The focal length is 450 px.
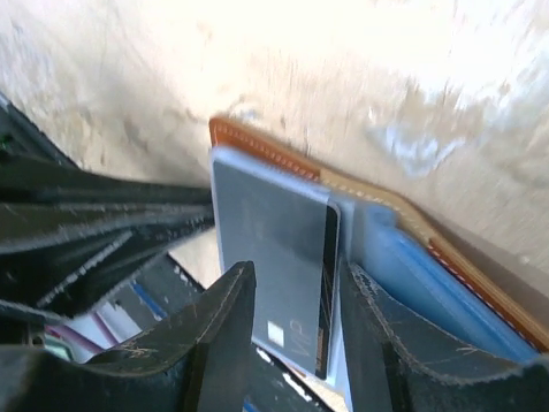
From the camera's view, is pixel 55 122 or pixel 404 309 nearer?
pixel 404 309

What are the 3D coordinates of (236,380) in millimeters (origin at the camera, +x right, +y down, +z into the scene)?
(-9, 43, 110)

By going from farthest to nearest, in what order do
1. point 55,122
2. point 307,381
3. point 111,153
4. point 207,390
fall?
point 55,122
point 111,153
point 307,381
point 207,390

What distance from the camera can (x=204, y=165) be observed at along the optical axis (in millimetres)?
198

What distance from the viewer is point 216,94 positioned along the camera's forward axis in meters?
0.17

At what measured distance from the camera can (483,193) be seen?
0.350 feet

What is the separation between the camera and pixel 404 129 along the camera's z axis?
11.6cm

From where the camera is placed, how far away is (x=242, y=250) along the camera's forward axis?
7.15 inches

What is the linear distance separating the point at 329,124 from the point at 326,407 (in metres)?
0.14

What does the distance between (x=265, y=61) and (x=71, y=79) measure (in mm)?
172

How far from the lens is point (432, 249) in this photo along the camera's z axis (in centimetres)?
11.7

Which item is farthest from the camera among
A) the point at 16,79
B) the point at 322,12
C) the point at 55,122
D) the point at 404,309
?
the point at 16,79

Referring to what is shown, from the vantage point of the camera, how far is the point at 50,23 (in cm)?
25.8

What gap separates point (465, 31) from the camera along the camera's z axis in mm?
95

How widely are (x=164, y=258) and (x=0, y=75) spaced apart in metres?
0.23

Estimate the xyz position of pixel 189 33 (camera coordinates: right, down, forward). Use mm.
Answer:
(-31, -62, 167)

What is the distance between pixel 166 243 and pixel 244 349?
82 mm

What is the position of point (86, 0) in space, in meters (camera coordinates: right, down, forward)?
(-0.087, -0.095, 0.215)

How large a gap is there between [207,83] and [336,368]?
119mm

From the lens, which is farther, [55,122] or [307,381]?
[55,122]

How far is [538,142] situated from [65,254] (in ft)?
0.54

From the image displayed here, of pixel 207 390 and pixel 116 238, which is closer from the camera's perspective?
pixel 207 390

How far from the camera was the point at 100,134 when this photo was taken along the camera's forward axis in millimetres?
271
